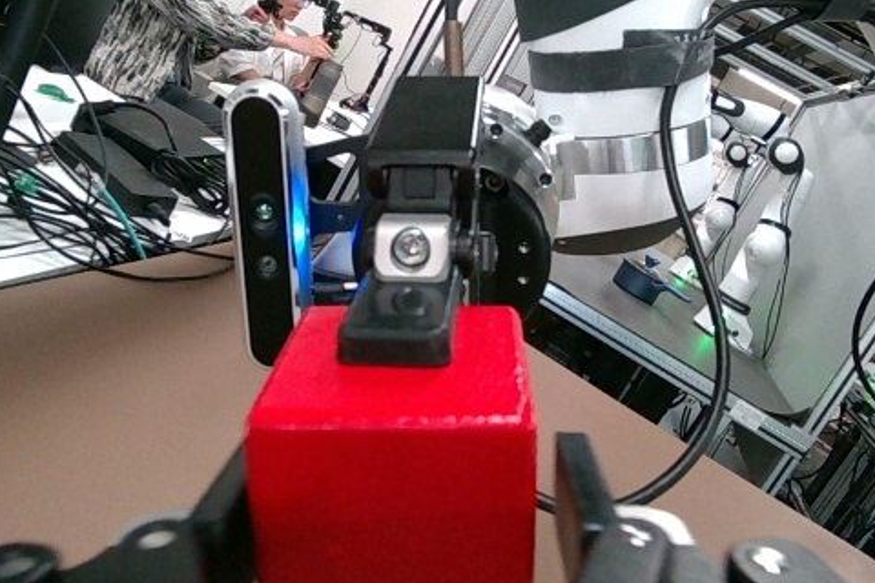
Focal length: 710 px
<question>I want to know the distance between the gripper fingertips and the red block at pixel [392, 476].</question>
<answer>about 2.3 inches</answer>
